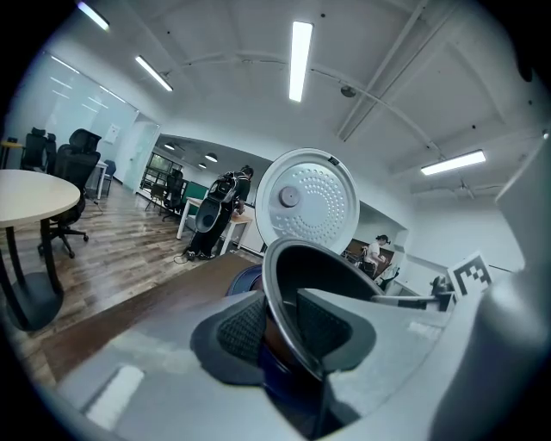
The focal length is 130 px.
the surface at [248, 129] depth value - 269.4 centimeters
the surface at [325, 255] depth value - 17.7 centimeters
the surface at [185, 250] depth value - 170.9 centimeters
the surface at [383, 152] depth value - 241.3 centimeters
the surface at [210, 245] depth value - 173.0 centimeters
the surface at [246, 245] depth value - 286.4 centimeters
